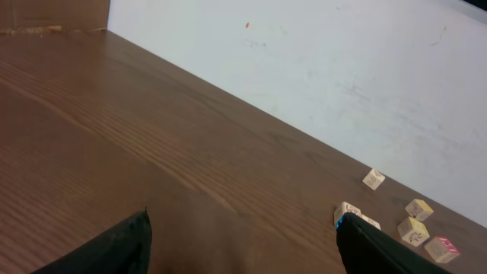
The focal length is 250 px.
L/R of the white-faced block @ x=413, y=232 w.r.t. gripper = right
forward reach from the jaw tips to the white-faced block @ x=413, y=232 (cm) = 23
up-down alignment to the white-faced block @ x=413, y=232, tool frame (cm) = 25 down
